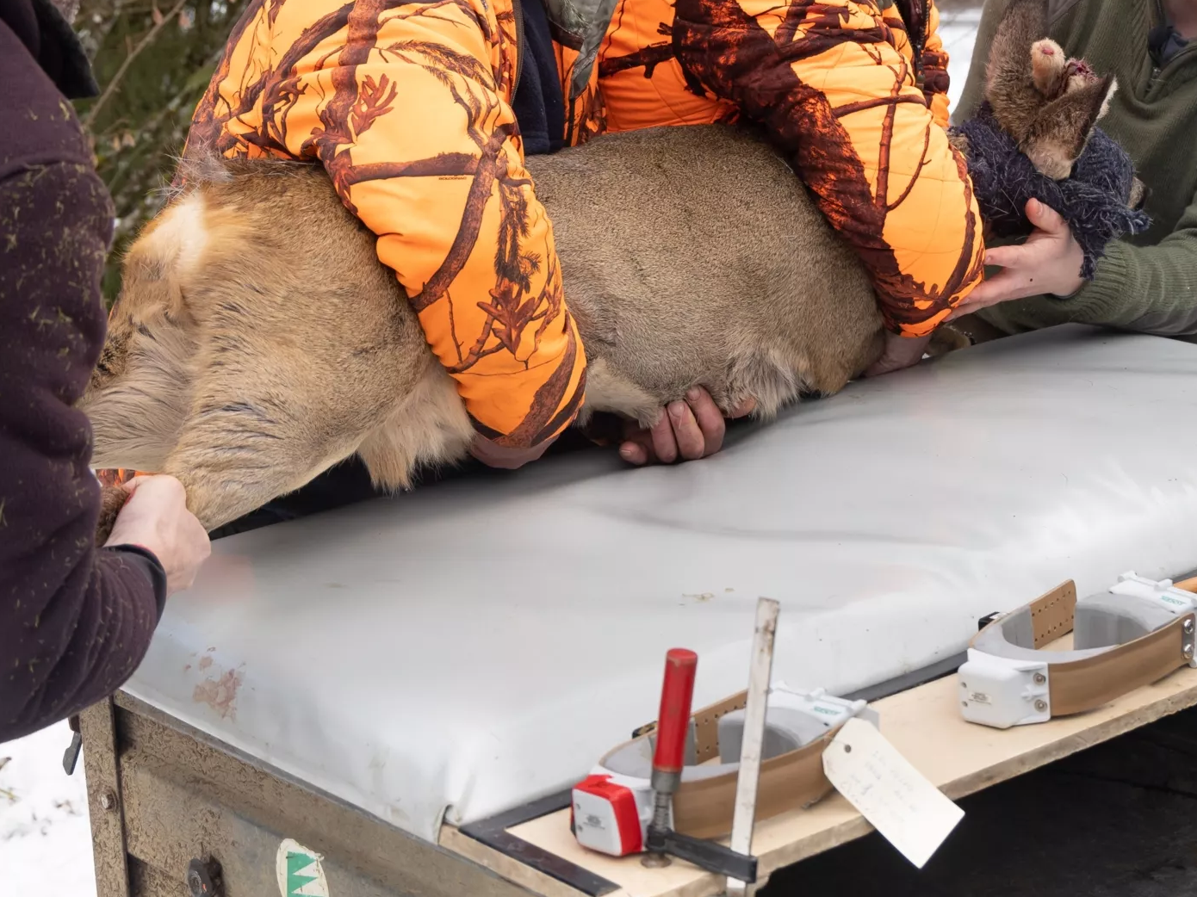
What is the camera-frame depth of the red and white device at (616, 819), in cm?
219.3
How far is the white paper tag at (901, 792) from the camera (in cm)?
227.0
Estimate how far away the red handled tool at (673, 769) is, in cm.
215.8
